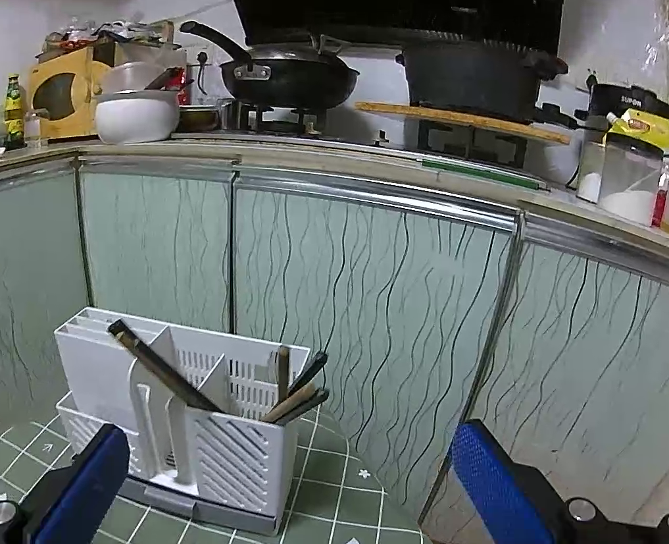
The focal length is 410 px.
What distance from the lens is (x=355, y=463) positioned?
45.2 cm

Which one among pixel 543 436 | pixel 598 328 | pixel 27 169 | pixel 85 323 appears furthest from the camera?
pixel 27 169

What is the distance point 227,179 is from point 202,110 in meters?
0.38

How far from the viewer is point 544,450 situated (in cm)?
55.4

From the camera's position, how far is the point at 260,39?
109.6 centimetres

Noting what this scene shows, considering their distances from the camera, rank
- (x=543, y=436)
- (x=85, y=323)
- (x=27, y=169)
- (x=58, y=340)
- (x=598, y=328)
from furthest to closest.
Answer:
(x=27, y=169), (x=543, y=436), (x=598, y=328), (x=85, y=323), (x=58, y=340)

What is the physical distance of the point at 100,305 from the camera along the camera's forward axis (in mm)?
890

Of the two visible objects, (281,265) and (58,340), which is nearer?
(58,340)

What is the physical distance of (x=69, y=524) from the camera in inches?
2.32

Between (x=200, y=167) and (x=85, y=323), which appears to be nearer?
(x=85, y=323)

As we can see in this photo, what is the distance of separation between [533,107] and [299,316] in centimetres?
59.1

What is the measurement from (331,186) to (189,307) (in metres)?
0.39

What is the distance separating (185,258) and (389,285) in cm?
39.1

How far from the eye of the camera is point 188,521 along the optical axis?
0.34 metres

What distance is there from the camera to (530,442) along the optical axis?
56.1 cm

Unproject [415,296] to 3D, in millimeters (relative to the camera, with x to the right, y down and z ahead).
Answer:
(120, 35, 590)

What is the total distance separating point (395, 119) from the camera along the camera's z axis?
1078 millimetres

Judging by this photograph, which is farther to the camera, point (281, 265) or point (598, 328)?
point (281, 265)

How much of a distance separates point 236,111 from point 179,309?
62.0cm

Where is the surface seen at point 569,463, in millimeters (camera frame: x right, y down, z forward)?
(408, 301, 540)

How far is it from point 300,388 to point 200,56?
1.35 m

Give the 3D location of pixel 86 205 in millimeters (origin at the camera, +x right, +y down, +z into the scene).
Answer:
(-567, -170, 806)

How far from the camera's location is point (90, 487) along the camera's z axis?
0.234 ft
